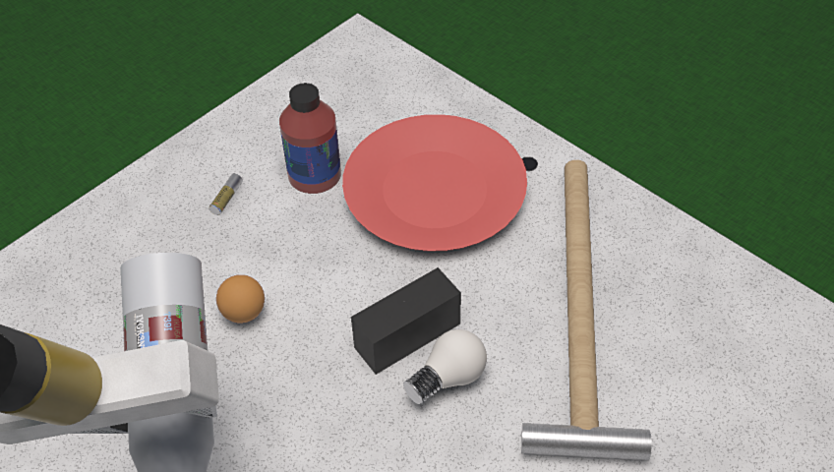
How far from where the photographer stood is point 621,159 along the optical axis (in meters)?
2.049

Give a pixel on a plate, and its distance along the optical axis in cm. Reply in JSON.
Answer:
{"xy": [435, 182], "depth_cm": 113.7}

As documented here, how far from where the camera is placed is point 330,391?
979mm

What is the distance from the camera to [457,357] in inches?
37.21

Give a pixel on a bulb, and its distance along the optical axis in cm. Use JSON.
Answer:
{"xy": [448, 365], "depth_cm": 94.6}

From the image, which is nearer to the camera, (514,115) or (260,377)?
(260,377)

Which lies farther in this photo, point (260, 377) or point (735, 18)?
point (735, 18)

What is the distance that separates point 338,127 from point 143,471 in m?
0.549

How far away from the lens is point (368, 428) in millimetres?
954

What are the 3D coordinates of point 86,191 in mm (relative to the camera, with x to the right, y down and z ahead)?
(-629, -85, 2020)

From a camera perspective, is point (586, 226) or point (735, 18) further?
point (735, 18)

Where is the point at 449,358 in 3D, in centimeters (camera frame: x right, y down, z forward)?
(2.9, 10.9, 94.7)

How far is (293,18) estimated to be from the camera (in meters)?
2.338

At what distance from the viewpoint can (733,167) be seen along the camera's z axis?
2.031 meters

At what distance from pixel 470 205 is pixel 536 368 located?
0.679 feet

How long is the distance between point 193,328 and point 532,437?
0.317 metres

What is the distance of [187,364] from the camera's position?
638 mm

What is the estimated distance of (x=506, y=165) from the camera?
113.7 centimetres

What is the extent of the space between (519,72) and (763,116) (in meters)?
0.497
